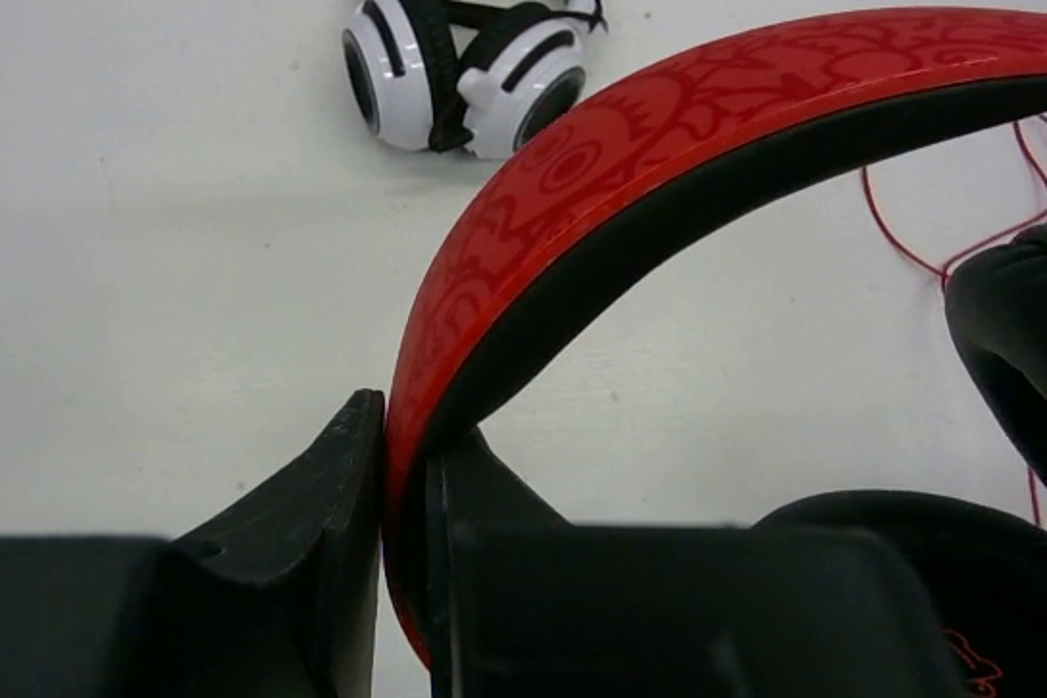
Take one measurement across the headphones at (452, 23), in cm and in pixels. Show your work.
True span ≈ 13.4 cm
Edge pixels: (362, 2), (581, 54)
Span in pixels = sqrt((581 - 362)^2 + (54 - 2)^2) = 225 px
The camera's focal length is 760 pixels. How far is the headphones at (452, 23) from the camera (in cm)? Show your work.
Distance from the camera = focal length * true span / span in pixels = 760 * 13.4 / 225 = 45.3 cm
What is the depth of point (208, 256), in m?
0.485
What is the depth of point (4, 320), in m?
0.466
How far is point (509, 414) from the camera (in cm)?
47.6
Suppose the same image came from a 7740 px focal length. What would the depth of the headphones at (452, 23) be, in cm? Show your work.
Distance from the camera = focal length * true span / span in pixels = 7740 * 13.4 / 225 = 461.0 cm
